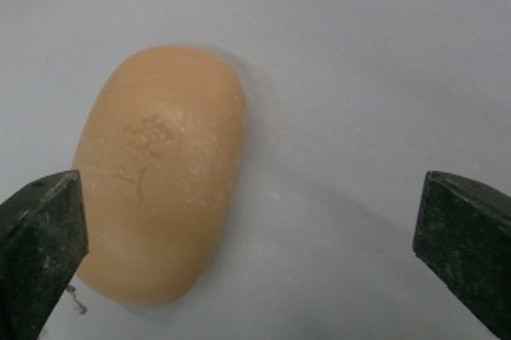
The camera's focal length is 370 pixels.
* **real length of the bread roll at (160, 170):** 8.7 centimeters.
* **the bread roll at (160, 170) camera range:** 11.2 centimeters.
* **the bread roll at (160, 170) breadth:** 5.4 centimeters.
